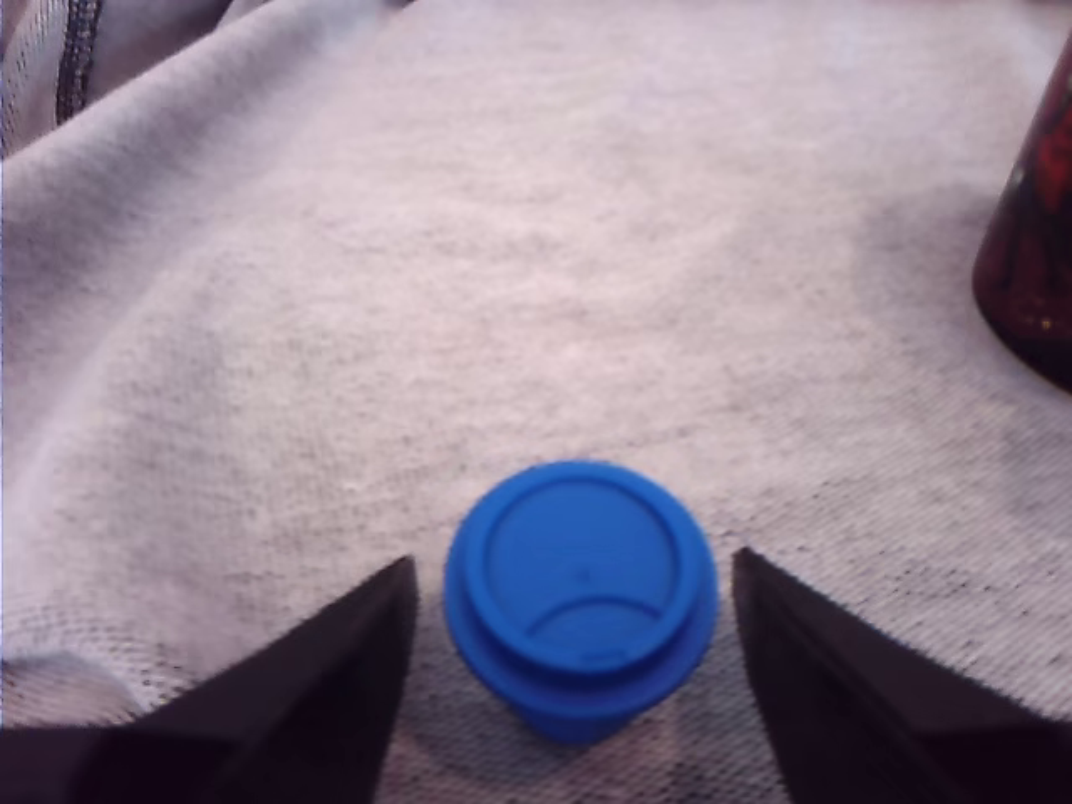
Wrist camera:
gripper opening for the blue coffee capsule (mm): 34
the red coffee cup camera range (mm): 160
